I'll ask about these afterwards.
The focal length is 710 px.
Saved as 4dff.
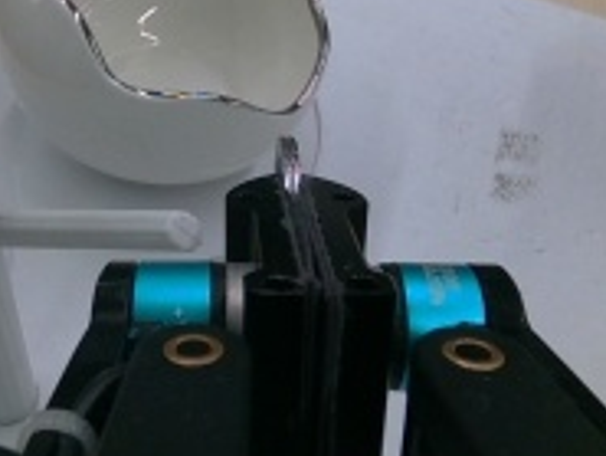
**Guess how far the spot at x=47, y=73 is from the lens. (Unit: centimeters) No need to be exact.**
Roughly 23 cm

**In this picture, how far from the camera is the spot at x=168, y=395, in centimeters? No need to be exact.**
Roughly 6 cm

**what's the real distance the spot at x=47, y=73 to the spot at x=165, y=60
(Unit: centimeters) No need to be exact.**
Roughly 9 cm

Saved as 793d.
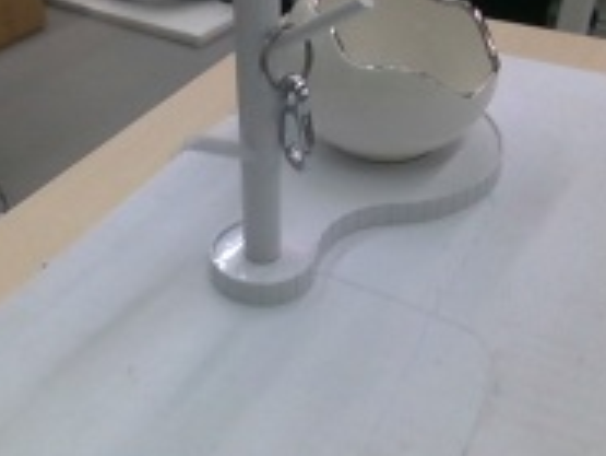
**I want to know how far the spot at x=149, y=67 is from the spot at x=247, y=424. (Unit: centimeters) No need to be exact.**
Roughly 187 cm

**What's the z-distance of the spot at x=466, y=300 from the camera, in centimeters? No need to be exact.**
Roughly 39 cm

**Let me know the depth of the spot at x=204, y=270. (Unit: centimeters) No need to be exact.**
Roughly 40 cm

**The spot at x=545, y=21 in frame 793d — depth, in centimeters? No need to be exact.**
Roughly 204 cm

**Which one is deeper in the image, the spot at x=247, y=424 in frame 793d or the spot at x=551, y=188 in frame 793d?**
The spot at x=551, y=188 in frame 793d

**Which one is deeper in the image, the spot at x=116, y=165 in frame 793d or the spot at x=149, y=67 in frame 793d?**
The spot at x=149, y=67 in frame 793d

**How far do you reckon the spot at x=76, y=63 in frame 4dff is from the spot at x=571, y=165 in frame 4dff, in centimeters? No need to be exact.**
Roughly 27 cm

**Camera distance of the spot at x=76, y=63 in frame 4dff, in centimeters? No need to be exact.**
Roughly 23 cm

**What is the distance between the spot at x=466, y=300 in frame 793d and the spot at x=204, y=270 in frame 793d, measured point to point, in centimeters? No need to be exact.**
Roughly 14 cm

